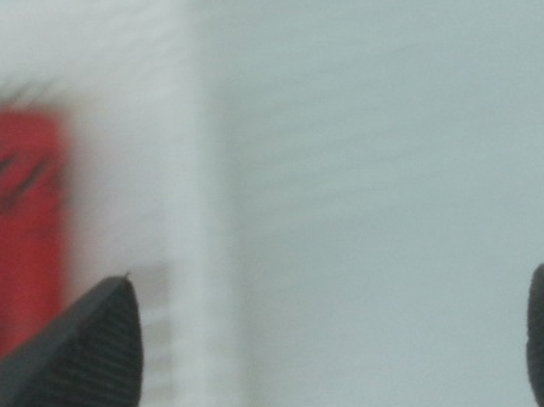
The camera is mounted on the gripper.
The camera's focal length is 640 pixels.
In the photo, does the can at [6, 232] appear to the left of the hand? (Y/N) Y
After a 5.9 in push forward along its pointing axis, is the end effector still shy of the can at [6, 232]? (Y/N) Y
